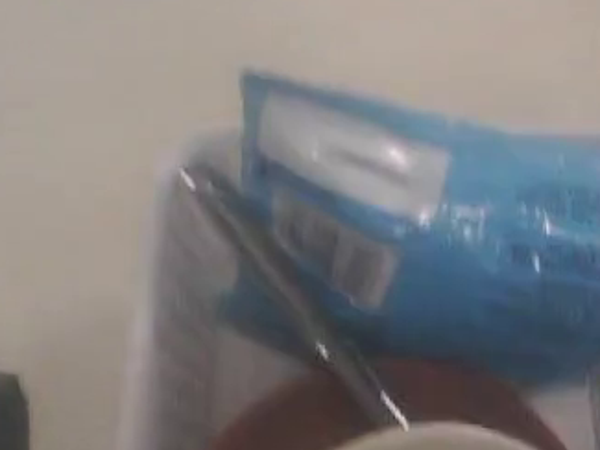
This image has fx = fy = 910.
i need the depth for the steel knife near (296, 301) about 24.8 cm
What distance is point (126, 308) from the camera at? about 32.5 cm
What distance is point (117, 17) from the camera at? about 36.5 cm
